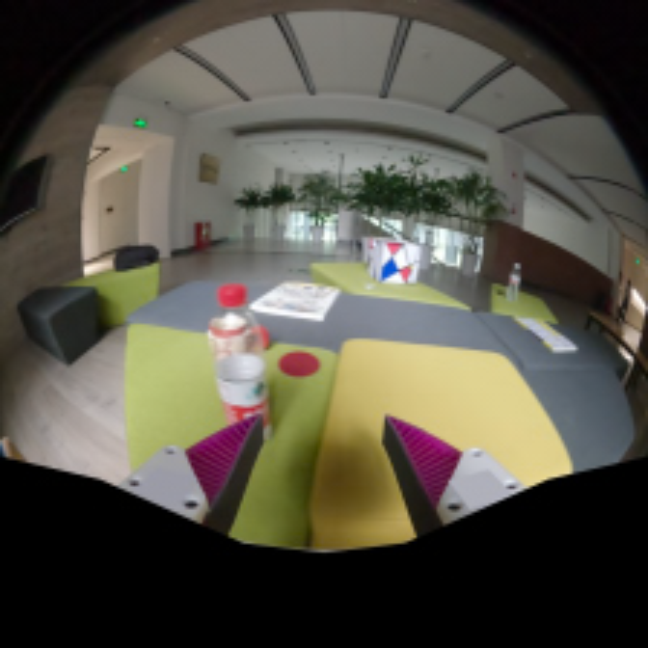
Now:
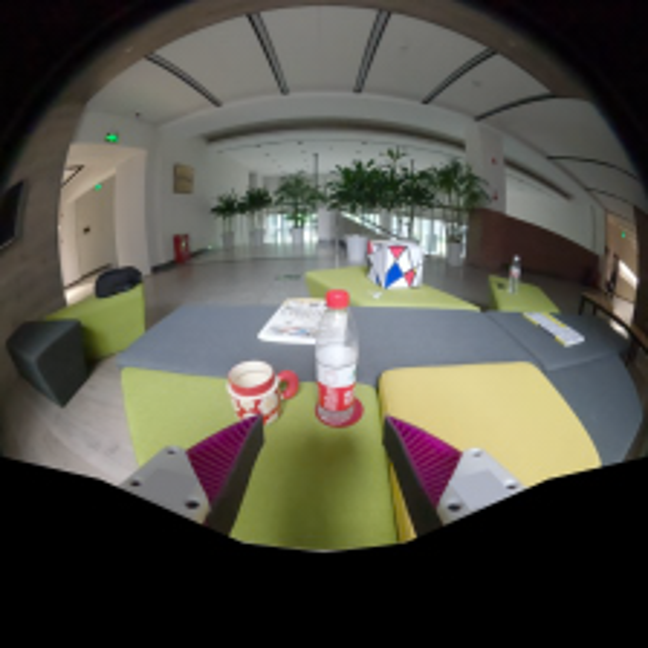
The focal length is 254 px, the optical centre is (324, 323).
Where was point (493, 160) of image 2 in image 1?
[513, 174]
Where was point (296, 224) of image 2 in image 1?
[317, 222]
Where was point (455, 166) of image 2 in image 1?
[475, 177]
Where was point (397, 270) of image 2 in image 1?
[393, 265]
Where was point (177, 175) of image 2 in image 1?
[204, 164]
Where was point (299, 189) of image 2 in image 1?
[322, 188]
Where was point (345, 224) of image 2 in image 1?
[365, 226]
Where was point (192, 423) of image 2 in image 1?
[178, 362]
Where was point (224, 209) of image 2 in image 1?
[247, 202]
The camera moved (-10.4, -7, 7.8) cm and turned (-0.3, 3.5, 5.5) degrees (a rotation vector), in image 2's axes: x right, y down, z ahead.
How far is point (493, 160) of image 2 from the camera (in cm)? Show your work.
Match in image 1: (513, 174)
Lens distortion: too large to triangulate
Estimated depth ≈ 318.4 cm
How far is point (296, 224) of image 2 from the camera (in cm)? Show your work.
Match in image 1: (317, 222)
Lens distortion: small
Corrected for the turn = (317, 222) rotated by (0.3, -3.5, -5.5) degrees = (292, 222)
Shift in x = 292 - 296 = -4 px, too small to triangulate
Estimated depth ≈ 588.0 cm
